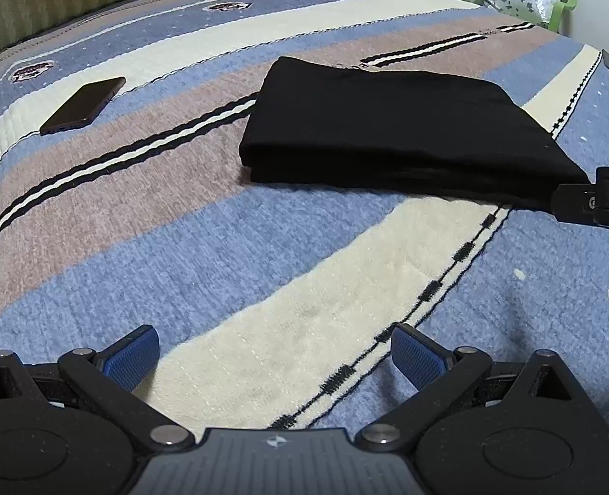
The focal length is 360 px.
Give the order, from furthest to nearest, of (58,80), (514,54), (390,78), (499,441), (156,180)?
(514,54)
(58,80)
(390,78)
(156,180)
(499,441)

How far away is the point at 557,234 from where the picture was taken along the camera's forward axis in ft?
0.71

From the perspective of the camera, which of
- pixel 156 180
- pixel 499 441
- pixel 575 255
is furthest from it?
pixel 156 180

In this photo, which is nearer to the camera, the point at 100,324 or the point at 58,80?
the point at 100,324

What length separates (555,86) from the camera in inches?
17.57

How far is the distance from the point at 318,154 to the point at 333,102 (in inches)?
2.92

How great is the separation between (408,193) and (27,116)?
1.660 feet

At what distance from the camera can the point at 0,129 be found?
15.05 inches

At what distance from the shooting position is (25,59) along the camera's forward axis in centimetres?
64.7

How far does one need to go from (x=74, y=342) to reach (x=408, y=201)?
0.22m

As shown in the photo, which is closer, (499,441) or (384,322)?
(499,441)

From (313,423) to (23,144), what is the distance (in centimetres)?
42.3

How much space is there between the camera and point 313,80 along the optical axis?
1.035 ft

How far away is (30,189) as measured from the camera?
0.790 ft

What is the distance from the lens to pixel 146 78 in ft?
1.43

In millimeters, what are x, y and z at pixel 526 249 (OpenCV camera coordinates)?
(150, 2, 210)

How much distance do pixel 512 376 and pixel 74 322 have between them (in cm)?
18.8

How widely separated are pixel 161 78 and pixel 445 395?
0.50 meters

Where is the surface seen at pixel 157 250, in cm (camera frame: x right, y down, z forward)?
(-8.5, 0.2, 19.7)

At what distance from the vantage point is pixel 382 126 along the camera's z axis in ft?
0.83

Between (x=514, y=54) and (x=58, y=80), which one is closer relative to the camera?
(x=58, y=80)

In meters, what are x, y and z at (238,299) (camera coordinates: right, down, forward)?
(-0.033, 0.026, 0.177)

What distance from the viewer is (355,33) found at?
0.57 metres
